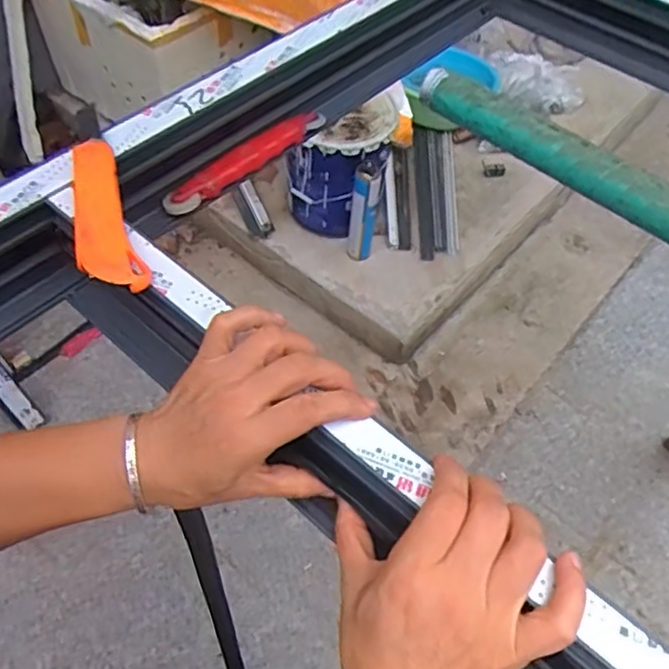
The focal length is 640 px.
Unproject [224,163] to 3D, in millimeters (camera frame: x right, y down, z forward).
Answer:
(-100, -156, 582)

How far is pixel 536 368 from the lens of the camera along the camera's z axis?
5.801ft

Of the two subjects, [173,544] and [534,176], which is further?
[534,176]

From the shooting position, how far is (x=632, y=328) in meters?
1.864

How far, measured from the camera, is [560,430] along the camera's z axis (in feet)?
5.477

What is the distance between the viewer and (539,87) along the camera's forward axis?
2.124 m

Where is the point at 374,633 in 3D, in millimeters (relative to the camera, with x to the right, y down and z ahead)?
(20, 150, 321)

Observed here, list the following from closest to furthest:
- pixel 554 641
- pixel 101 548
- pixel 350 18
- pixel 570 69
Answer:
pixel 554 641 → pixel 350 18 → pixel 101 548 → pixel 570 69

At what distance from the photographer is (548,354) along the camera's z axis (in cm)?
179.5

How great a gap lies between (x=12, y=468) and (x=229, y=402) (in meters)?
0.134

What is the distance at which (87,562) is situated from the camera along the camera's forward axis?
1.460 metres

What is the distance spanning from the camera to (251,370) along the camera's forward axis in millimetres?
377

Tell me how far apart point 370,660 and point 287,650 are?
1155mm

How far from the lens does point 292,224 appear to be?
1.816 metres

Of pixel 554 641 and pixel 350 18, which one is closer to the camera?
pixel 554 641

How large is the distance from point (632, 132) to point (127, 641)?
2307mm

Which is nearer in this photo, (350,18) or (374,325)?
(350,18)

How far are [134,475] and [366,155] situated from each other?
1.308 m

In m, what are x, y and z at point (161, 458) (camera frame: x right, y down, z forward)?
(-0.102, 0.073, 0.378)

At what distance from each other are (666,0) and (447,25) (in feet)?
0.795

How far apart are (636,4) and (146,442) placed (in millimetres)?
723

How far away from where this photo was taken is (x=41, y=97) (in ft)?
7.602

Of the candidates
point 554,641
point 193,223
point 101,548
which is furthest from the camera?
point 193,223
